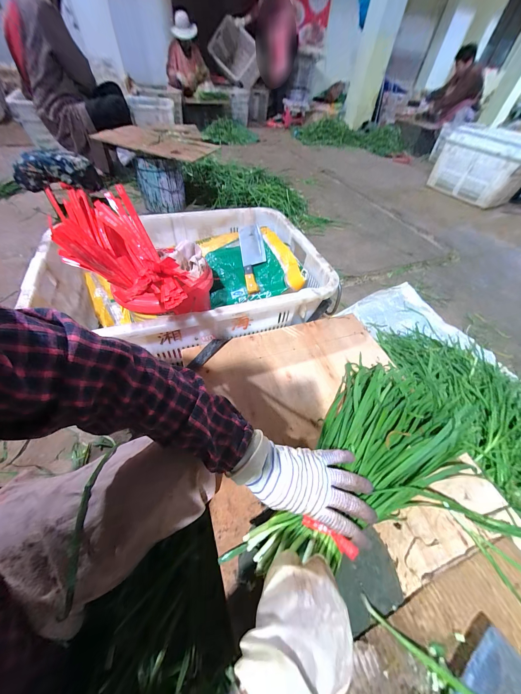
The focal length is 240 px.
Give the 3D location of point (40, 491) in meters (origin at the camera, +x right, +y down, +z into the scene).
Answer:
(-0.279, 0.184, 0.303)

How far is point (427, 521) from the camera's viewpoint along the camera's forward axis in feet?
1.203

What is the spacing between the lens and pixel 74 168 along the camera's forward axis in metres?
1.129

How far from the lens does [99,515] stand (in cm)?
28.6

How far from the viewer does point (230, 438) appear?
11.39 inches

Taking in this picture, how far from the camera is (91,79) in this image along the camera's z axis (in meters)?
1.324

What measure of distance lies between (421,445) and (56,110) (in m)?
2.198

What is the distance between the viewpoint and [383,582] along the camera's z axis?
319 millimetres

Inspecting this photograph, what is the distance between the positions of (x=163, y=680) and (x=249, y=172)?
1.924 meters

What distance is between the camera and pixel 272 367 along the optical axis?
0.525 metres

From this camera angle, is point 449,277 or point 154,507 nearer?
point 154,507

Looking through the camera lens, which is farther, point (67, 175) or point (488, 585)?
point (67, 175)

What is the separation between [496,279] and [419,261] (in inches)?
13.94

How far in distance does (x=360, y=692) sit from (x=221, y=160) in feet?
6.139

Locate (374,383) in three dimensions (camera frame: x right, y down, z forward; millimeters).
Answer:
(214, 70, 450)

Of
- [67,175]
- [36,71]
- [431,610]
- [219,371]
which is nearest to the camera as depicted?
[431,610]

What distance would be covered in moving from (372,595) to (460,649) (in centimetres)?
10.0

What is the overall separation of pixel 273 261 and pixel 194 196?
1111mm

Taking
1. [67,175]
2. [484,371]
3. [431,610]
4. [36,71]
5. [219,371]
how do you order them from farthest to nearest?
[36,71] → [67,175] → [484,371] → [219,371] → [431,610]

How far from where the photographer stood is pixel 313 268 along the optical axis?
0.624 meters

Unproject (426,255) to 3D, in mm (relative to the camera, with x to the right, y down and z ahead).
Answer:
(898, -496, 1293)

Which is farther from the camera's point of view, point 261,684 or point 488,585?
point 488,585

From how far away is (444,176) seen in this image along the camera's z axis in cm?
172.8
